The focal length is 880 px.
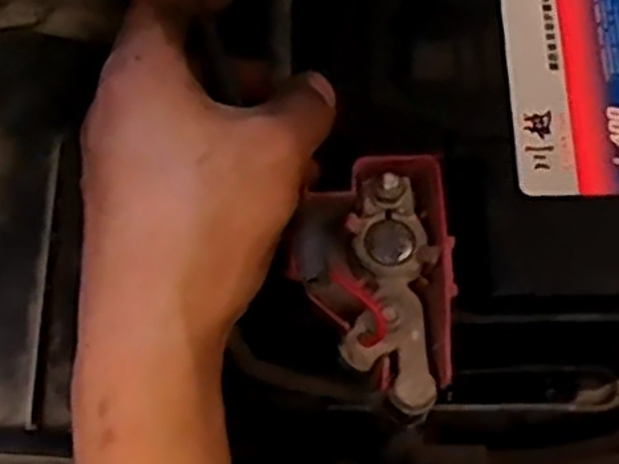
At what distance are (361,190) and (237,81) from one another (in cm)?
6.3

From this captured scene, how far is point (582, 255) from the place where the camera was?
0.294 m

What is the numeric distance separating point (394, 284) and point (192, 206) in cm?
9.3

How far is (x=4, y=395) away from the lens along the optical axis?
0.271 meters

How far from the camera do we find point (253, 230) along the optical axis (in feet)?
0.781

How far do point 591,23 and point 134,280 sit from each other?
0.202 metres

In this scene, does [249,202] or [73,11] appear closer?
[249,202]

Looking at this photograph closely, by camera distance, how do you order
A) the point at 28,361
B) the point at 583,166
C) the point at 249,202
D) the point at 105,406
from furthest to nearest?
the point at 583,166
the point at 28,361
the point at 249,202
the point at 105,406

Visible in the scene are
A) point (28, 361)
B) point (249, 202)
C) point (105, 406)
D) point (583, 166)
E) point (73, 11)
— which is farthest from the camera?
point (73, 11)

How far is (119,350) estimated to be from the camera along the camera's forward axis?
219 mm

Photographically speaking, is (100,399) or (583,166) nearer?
(100,399)

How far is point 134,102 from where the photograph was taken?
24.6 cm

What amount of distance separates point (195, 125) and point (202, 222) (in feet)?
0.101

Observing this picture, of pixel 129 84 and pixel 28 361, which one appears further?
pixel 28 361

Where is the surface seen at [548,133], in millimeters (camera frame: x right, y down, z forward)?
(84, -35, 312)

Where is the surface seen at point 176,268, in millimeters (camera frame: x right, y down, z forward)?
(-34, 9, 225)

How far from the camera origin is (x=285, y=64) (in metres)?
0.325

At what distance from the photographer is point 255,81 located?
1.068 feet

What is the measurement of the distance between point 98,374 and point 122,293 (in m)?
0.021

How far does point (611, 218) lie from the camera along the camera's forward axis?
0.300 meters

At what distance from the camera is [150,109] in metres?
0.244

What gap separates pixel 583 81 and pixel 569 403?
21.1 centimetres

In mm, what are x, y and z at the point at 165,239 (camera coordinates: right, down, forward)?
(-38, 2, 228)
